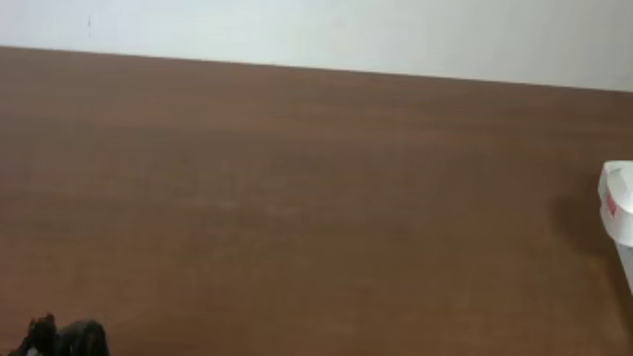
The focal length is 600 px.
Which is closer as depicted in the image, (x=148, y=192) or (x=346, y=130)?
(x=148, y=192)

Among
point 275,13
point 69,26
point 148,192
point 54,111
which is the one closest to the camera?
point 148,192

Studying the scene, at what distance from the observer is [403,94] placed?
22.79 inches

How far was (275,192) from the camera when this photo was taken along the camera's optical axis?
44.3 cm

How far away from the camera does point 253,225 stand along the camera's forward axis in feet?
1.352

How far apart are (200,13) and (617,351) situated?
49.7cm

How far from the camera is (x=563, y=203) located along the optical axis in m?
0.420

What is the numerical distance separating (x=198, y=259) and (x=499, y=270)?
0.185 m

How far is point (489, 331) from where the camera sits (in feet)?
1.063

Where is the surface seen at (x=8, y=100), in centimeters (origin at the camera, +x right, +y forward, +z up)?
(-27.4, 57.7, 7.1)

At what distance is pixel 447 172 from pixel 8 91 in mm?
416

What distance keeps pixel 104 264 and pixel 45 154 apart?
0.156 m

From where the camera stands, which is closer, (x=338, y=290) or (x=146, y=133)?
(x=338, y=290)

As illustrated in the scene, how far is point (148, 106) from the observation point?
566mm

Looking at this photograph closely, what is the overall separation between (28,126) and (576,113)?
19.09 inches

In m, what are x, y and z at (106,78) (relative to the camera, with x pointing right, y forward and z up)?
(-0.204, 0.619, 0.099)

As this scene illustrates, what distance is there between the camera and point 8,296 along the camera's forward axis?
0.365 metres

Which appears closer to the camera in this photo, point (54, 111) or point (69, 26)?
point (54, 111)

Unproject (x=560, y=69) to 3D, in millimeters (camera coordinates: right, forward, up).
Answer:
(249, 579, 111)

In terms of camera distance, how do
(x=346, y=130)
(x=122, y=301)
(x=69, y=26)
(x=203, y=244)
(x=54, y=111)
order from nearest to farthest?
(x=122, y=301)
(x=203, y=244)
(x=346, y=130)
(x=54, y=111)
(x=69, y=26)

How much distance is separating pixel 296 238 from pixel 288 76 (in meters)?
0.260

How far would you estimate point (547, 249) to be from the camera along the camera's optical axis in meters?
0.378

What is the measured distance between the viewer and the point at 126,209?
1.414 feet
